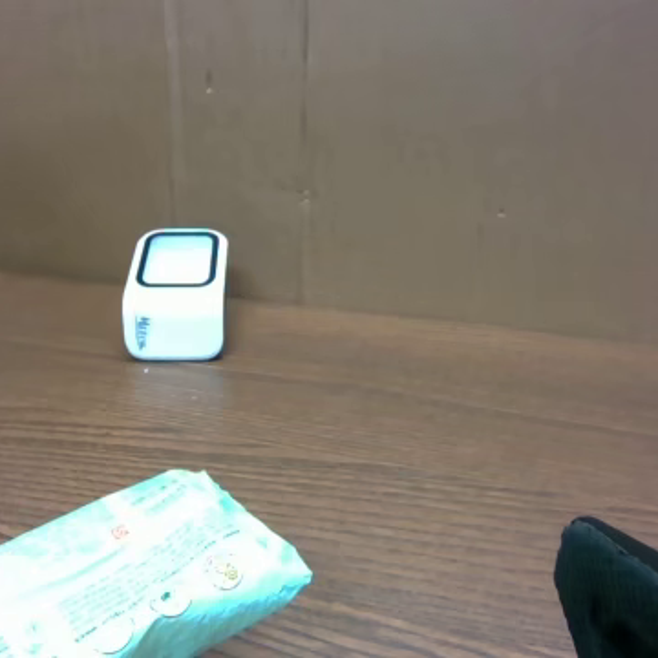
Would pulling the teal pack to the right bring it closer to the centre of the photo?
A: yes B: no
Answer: A
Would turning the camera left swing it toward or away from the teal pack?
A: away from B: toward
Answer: B
